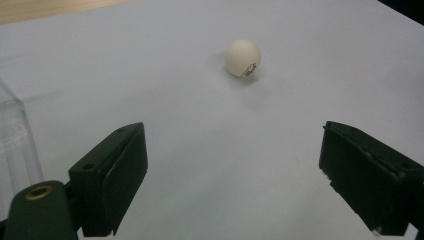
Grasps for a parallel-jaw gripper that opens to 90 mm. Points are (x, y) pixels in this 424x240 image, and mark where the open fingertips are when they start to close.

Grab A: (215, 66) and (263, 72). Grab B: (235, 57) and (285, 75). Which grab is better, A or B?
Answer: A

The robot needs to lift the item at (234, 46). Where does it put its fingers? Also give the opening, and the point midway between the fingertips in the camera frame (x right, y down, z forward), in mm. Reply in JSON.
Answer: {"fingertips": [[208, 60], [270, 75]], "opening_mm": 72, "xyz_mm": [31, -59, 246]}

